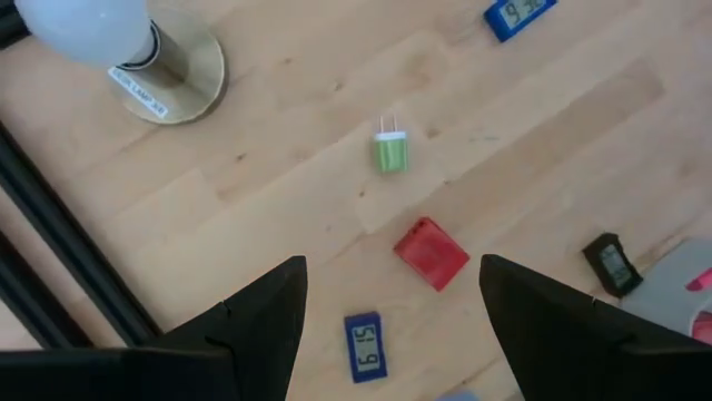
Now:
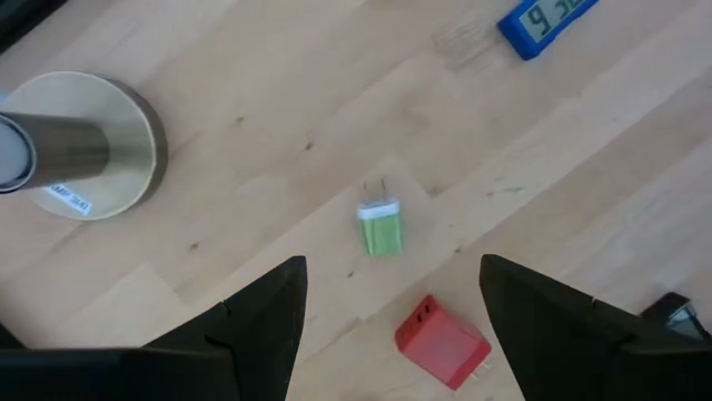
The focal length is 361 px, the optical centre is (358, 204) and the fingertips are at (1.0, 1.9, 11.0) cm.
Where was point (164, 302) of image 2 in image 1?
[206, 204]
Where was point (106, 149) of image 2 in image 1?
[186, 69]
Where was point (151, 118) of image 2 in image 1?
[222, 50]
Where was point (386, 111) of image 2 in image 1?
[398, 68]
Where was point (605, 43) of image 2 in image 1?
[559, 37]
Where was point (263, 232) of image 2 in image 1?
[297, 152]
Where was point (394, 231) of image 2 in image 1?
[402, 151]
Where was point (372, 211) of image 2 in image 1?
[386, 134]
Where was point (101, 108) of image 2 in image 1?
[190, 41]
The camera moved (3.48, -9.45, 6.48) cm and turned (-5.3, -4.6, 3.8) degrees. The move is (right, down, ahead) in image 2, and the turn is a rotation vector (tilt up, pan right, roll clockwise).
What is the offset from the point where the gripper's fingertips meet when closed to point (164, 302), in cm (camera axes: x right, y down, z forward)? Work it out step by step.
Same point in image 1: (206, 204)
Lens distortion: small
Corrected for the turn = (206, 204) rotated by (5.3, 4.6, -3.8) degrees = (238, 180)
Disparity in y = 180 - 302 = -122 px
Pixels from centre = 180 - 204 = -24 px
Depth = (focal length * move down - pixels from centre * move ahead) / disparity = (361 * (-9.45) - (-24) * 6.48) / (-122) = (-3411.45 - (-155.52)) / (-122) = -3255.93 / (-122) = 26.7 cm
Right of the camera ~ -14.6 cm
Down from the camera ~ 7.3 cm
From the fingertips = (right, down, depth) - fingertips = (-14.6, 7.3, 26.7) - (1.0, 1.9, 11.0) = (-15.6, 5.4, 15.7) cm
Is that point where the fingertips would close? no
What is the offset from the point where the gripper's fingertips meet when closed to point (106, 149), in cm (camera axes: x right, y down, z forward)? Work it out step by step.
Same point in image 1: (186, 69)
Lens distortion: small
Corrected for the turn = (186, 69) rotated by (5.3, 4.6, -3.8) degrees = (205, 46)
Disparity in y = 46 - 149 = -103 px
Pixels from centre = 46 - 204 = -158 px
Depth = (focal length * move down - pixels from centre * move ahead) / disparity = (361 * (-9.45) - (-158) * 6.48) / (-103) = (-3411.45 - (-1023.84)) / (-103) = -2387.61 / (-103) = 23.2 cm
Right of the camera ~ -16.4 cm
Down from the camera ~ -3.5 cm
From the fingertips = (right, down, depth) - fingertips = (-16.4, -3.5, 23.2) - (1.0, 1.9, 11.0) = (-17.4, -5.4, 12.2) cm
Is that point where the fingertips would close? no
